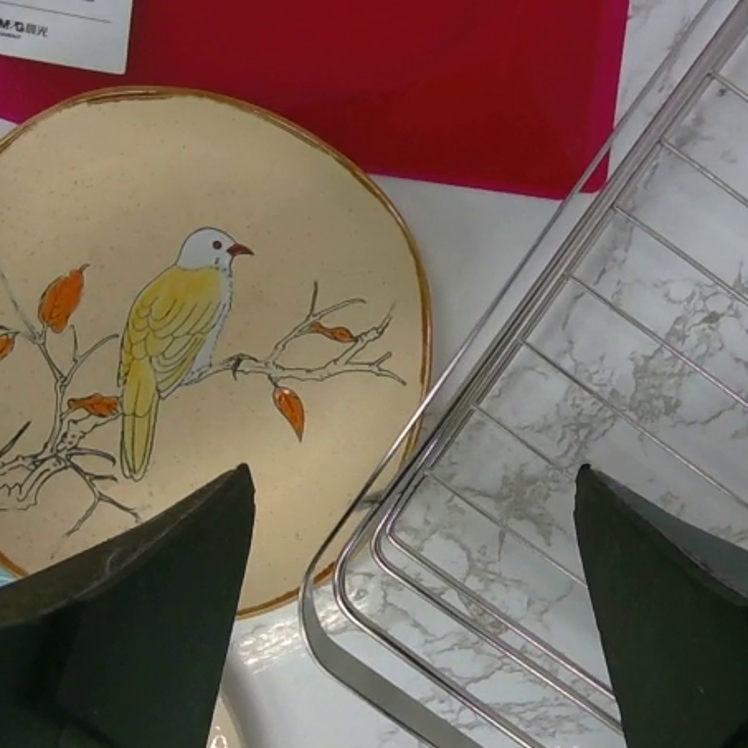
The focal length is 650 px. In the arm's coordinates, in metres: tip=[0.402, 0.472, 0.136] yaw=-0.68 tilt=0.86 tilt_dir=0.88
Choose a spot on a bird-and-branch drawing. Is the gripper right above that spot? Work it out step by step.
Bird-and-branch drawing: pixel (177, 317)
Where the gripper would land: (412, 452)
Gap right in the picture ≈ -0.092 m
Gap up in the picture ≈ 0.052 m
Picture right, in the arm's axes = (cos(yaw), sin(yaw)) = (cos(-0.68), sin(-0.68)) = (0.778, -0.629)
Picture up, in the arm's axes = (-sin(yaw), cos(yaw)) = (0.629, 0.778)
Move = gap right · picture right + gap up · picture up = -0.092 · (0.778, -0.629) + 0.052 · (0.629, 0.778) = (-0.039, 0.098) m
New position = tip + move = (0.402, 0.472) + (-0.039, 0.098) = (0.363, 0.570) m
Length of the move = √((-0.039)² + 0.098²) = 0.105 m
Lined up (within 0.02 m)? 0.105 ≥ 0.02, so no
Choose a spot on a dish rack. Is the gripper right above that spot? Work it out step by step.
Dish rack: pixel (730, 342)
Where the gripper would land: (412, 452)
Gap right in the picture ≈ 0.130 m
Gap up in the picture ≈ 0.042 m
Picture right, in the arm's axes = (cos(yaw), sin(yaw)) = (cos(-0.68), sin(-0.68)) = (0.778, -0.629)
Picture up, in the arm's axes = (-sin(yaw), cos(yaw)) = (0.629, 0.778)
Move = gap right · picture right + gap up · picture up = 0.130 · (0.778, -0.629) + 0.042 · (0.629, 0.778) = (0.128, -0.049) m
New position = tip + move = (0.402, 0.472) + (0.128, -0.049) = (0.530, 0.423) m
Length of the move = √(0.128² + (-0.049)²) = 0.137 m
Lined up (within 0.02 m)? 0.137 ≥ 0.02, so no
